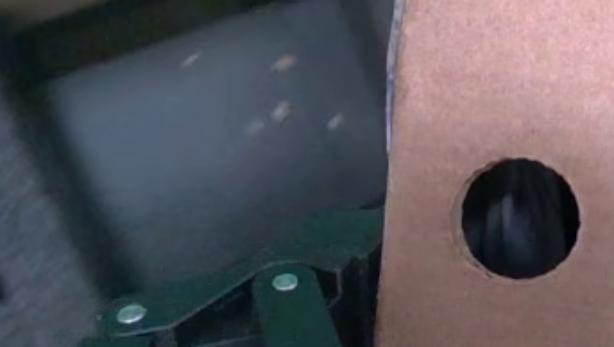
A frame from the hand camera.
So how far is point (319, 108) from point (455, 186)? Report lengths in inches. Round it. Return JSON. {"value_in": 18}
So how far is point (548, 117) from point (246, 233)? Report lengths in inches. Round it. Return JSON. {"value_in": 19}
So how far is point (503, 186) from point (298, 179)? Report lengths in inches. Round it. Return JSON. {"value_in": 18}
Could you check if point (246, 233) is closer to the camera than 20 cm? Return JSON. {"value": false}
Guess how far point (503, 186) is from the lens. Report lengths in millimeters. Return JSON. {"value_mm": 119}
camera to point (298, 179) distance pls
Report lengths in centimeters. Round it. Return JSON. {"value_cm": 57}
